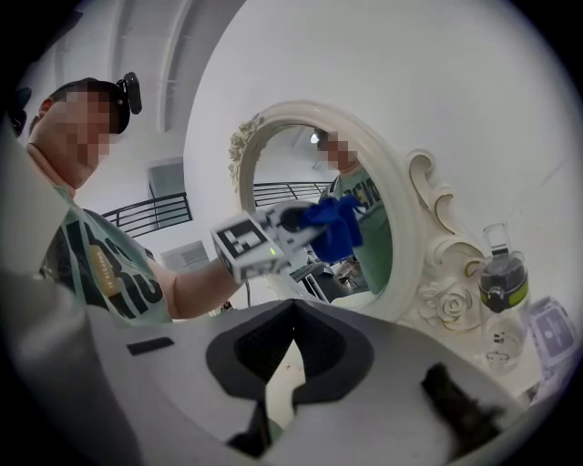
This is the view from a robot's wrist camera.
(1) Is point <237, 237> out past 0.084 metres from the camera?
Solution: Yes
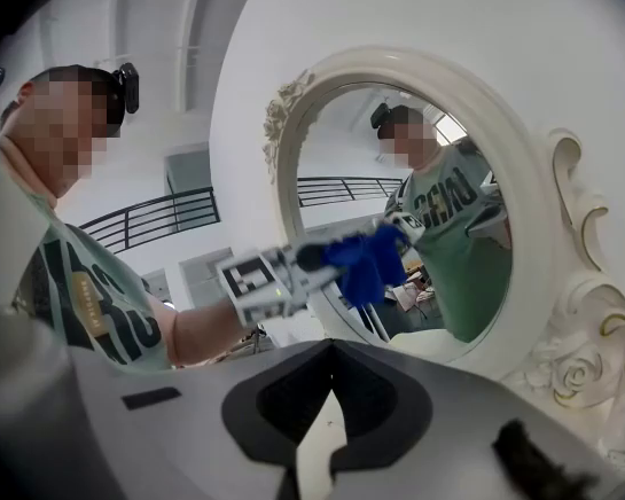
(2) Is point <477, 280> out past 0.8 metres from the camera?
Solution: No
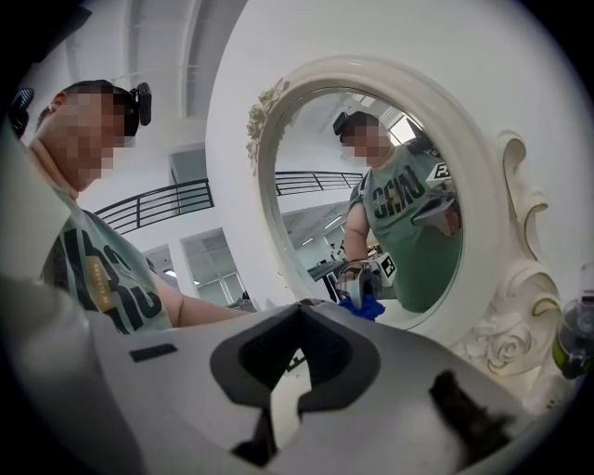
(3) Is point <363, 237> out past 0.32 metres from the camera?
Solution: Yes
